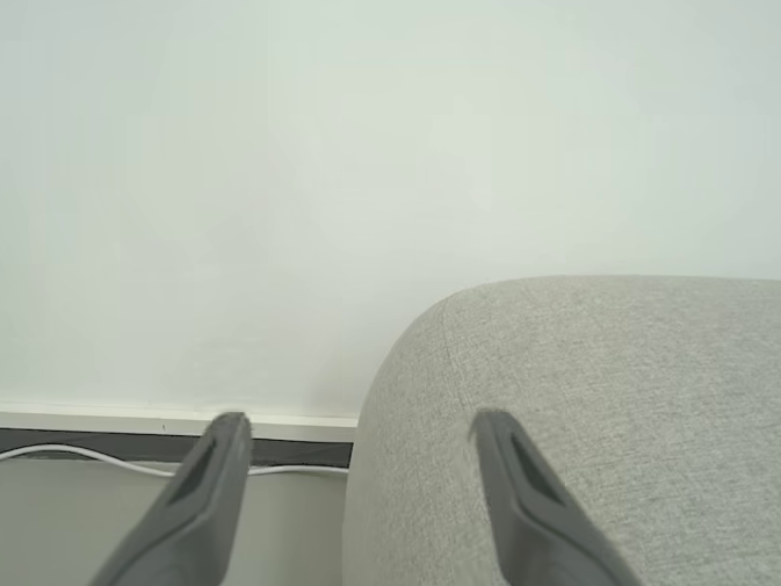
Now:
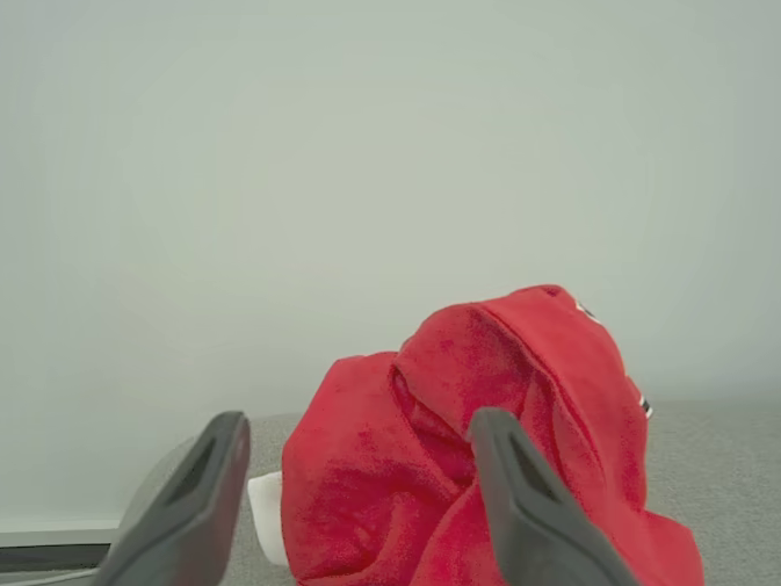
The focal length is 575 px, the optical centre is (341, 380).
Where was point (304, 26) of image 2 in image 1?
out of view
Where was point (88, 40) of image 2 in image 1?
out of view
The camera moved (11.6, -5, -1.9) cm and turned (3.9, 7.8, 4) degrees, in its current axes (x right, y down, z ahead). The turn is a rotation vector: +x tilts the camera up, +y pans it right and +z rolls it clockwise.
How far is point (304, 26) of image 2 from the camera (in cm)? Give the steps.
Same point in image 1: out of view, so can't triangulate
Depth by eye ≈ 37.0 cm
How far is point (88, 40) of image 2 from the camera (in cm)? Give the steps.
Same point in image 1: out of view, so can't triangulate
Depth by eye ≈ 35.8 cm
